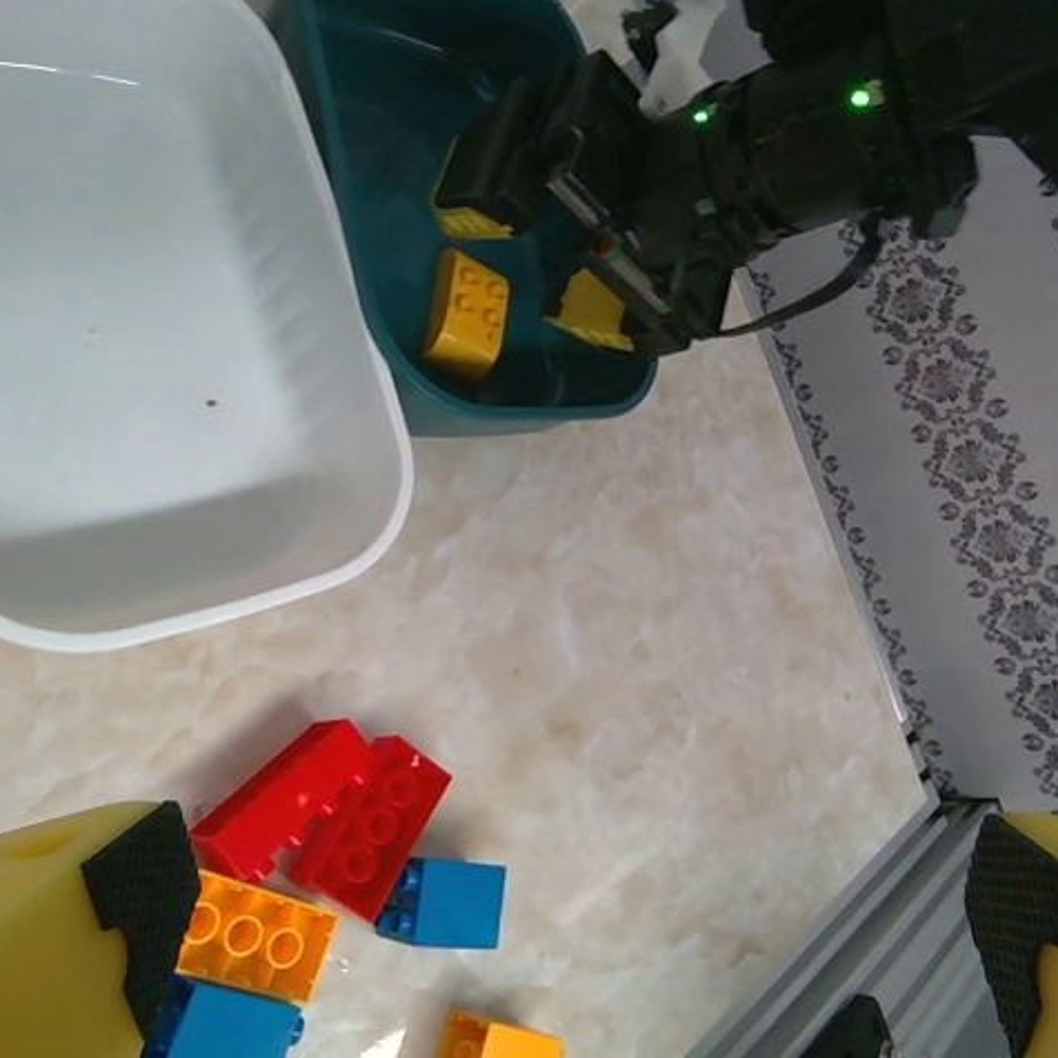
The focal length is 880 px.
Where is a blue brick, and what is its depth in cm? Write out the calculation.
Position in the image: (452, 903)
Endpoints: (388, 898), (503, 910)
Size in pixels = √((503 - 388)² + (910 - 898)²) = 116 px
Physical size ≈ 4.6 cm
Depth = focal length · physical size / size in pixels = 880 · 4.6 / 116 = 34.9 cm
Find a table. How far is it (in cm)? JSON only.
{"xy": [656, 661], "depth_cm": 47.8}
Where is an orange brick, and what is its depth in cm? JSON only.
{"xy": [261, 936], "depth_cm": 30.2}
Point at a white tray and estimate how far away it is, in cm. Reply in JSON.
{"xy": [101, 325], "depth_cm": 33.3}
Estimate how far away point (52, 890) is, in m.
0.071
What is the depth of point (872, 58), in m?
0.252
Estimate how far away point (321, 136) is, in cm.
34.0
